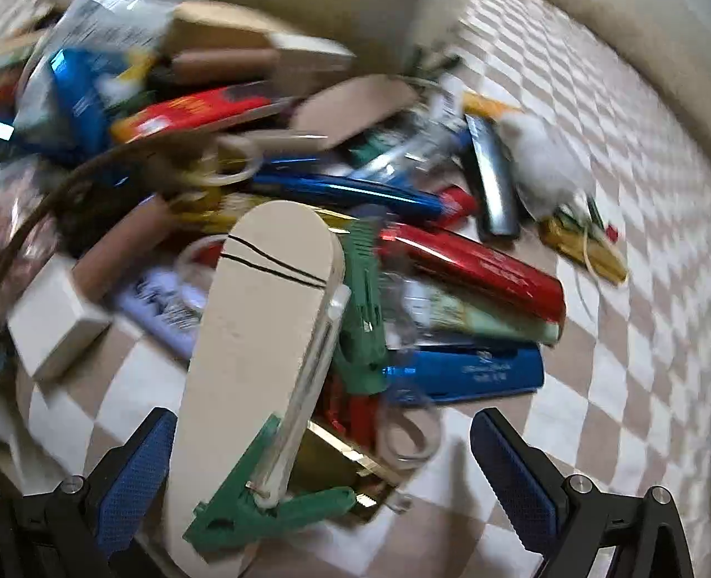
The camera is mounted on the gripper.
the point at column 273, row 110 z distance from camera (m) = 0.12
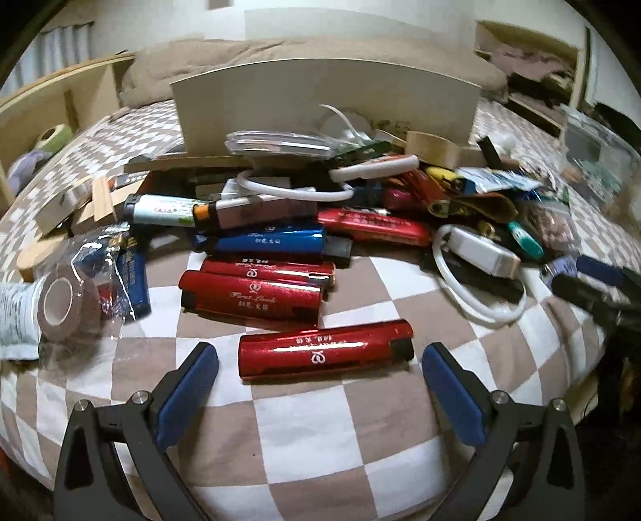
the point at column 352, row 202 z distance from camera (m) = 0.16
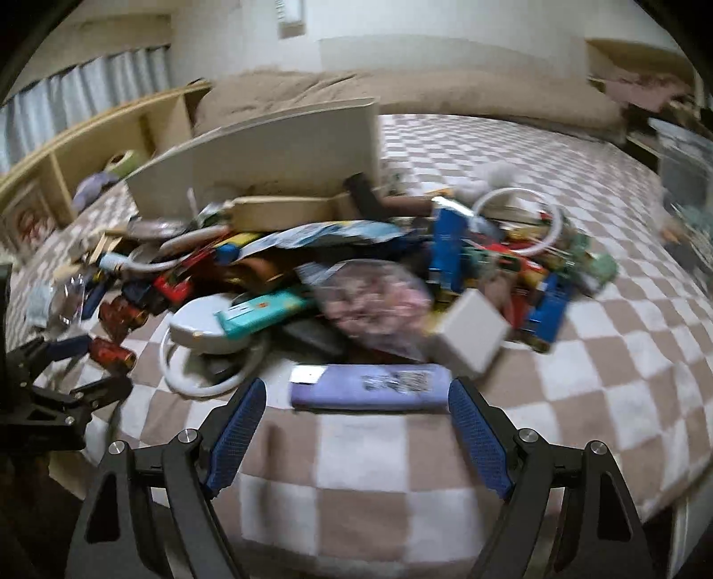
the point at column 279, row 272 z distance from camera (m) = 0.15
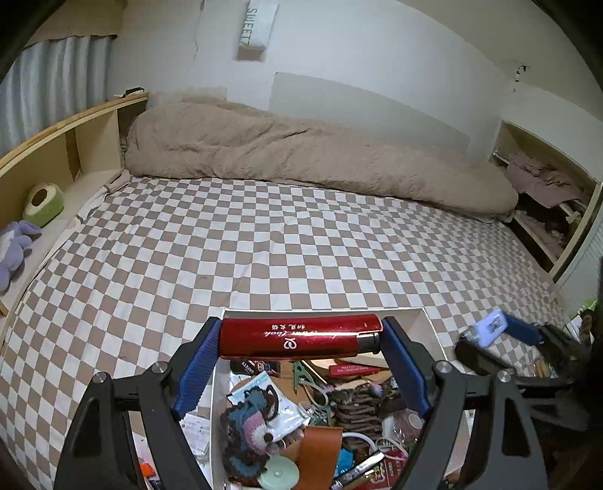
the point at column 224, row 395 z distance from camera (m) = 0.25
